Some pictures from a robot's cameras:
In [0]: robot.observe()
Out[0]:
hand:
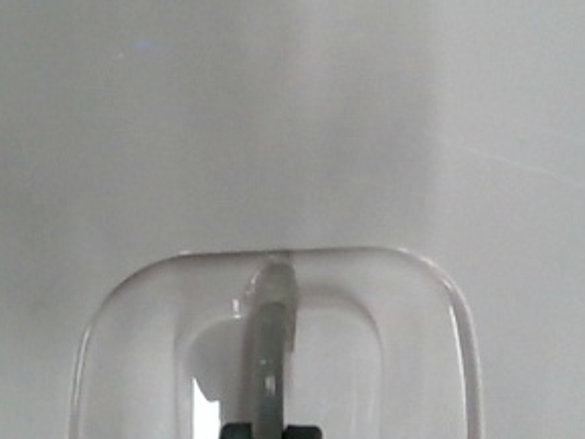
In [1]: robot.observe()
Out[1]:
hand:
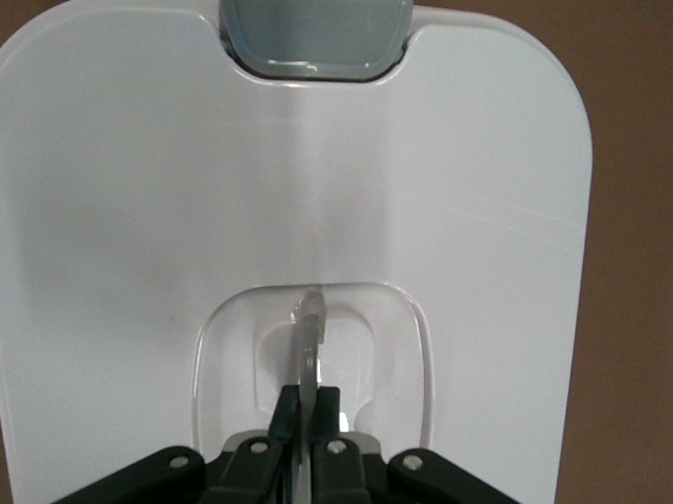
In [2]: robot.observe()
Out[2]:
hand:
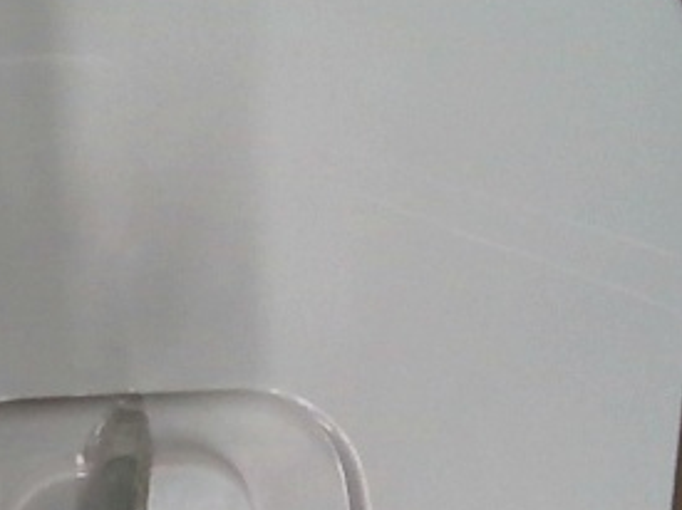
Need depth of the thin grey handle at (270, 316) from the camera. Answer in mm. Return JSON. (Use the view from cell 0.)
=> {"value_mm": 164}
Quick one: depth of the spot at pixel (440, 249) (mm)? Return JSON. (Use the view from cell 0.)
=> {"value_mm": 177}
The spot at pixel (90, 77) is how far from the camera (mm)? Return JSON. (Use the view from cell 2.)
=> {"value_mm": 163}
